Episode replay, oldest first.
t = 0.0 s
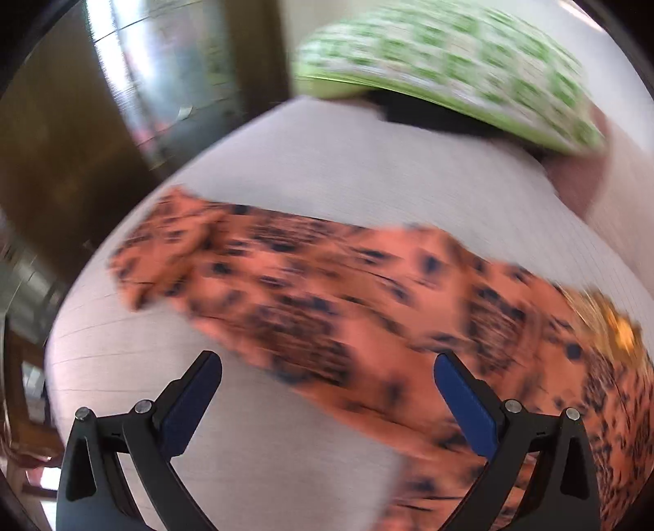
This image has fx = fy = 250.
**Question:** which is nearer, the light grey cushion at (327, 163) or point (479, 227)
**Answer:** Point (479, 227)

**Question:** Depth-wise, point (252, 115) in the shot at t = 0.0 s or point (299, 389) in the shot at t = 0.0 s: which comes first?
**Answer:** Point (299, 389) in the shot at t = 0.0 s

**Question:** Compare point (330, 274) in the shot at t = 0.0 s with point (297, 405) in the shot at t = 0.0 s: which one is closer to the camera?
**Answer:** Point (297, 405) in the shot at t = 0.0 s

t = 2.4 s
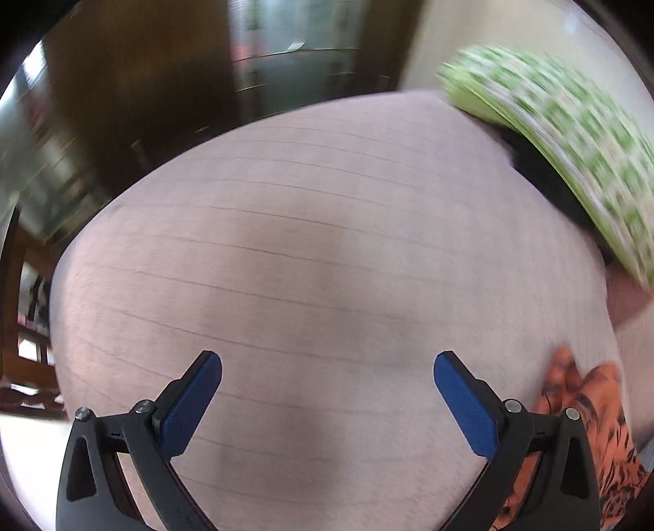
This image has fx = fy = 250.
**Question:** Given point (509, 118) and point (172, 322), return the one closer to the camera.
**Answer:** Point (172, 322)

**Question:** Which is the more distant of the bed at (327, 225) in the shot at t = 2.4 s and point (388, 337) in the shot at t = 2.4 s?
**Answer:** The bed at (327, 225) in the shot at t = 2.4 s

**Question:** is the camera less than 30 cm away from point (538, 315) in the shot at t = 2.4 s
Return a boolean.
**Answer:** True

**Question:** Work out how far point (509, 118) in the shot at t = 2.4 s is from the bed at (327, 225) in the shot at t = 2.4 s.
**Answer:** About 37.6 cm

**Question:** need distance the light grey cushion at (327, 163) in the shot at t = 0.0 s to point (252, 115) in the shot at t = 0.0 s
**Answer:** About 68.5 cm

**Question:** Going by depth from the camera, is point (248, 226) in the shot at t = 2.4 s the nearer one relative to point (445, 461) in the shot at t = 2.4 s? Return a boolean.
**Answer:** False

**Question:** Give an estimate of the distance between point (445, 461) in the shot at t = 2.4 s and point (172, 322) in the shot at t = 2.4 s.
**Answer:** About 21.5 cm

